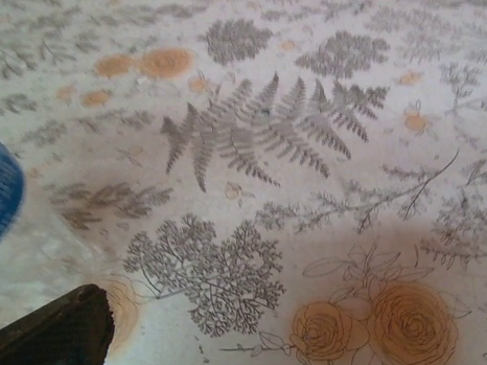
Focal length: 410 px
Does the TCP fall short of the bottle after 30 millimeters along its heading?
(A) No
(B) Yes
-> B
